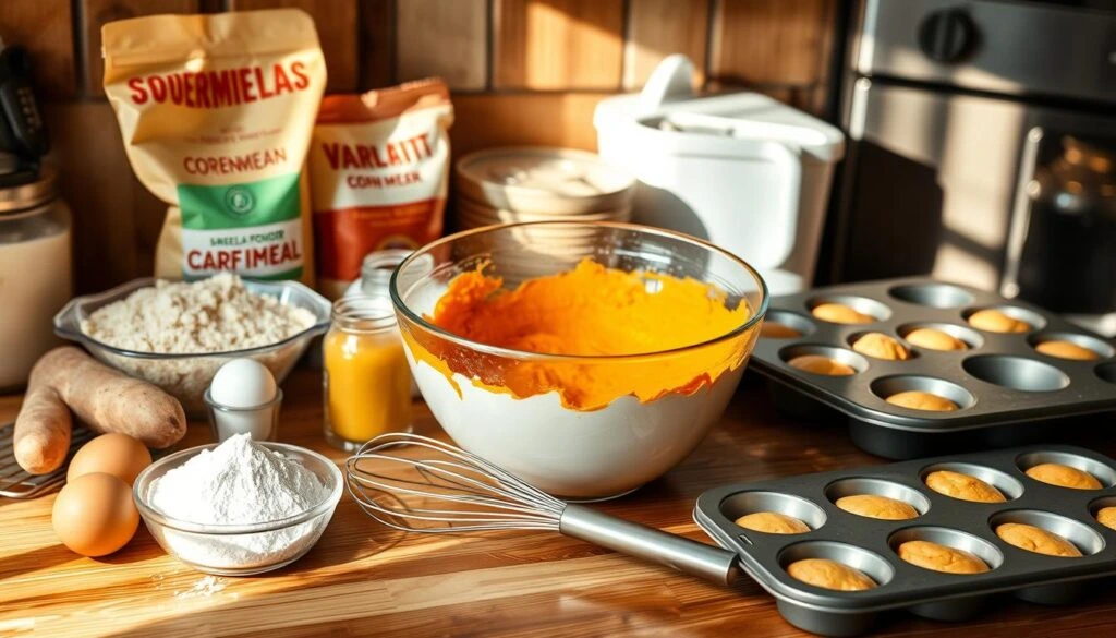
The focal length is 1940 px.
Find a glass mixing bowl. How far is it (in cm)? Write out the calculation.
Location: (545, 419)
Edge pixels: (404, 338), (742, 372)
Span in pixels = sqrt((742 - 404)^2 + (372 - 338)^2) = 340 px
True span ≈ 22.4 cm
Depth = focal length * true span / span in pixels = 1940 * 22.4 / 340 = 127.8 cm
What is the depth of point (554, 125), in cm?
165.1
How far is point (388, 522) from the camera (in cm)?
129.3
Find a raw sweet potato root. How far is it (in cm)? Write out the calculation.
Location: (91, 407)
Edge pixels: (19, 413), (180, 405)
Span in pixels = sqrt((180 - 19)^2 + (413 - 405)^2) = 161 px
True span ≈ 11.1 cm
Depth = focal length * true span / span in pixels = 1940 * 11.1 / 161 = 133.8 cm
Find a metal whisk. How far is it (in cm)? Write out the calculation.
Location: (499, 504)
Edge pixels: (344, 464), (740, 572)
Span in pixels = sqrt((740 - 344)^2 + (572 - 464)^2) = 410 px
True span ≈ 27.5 cm
Depth = focal length * true span / span in pixels = 1940 * 27.5 / 410 = 130.1 cm
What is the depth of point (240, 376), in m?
1.338
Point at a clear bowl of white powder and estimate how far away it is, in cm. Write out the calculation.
Location: (195, 329)
Edge pixels: (55, 332), (327, 323)
Span in pixels = sqrt((327 - 55)^2 + (332 - 323)^2) = 272 px
True span ≈ 19.8 cm
Depth = focal length * true span / span in pixels = 1940 * 19.8 / 272 = 141.2 cm
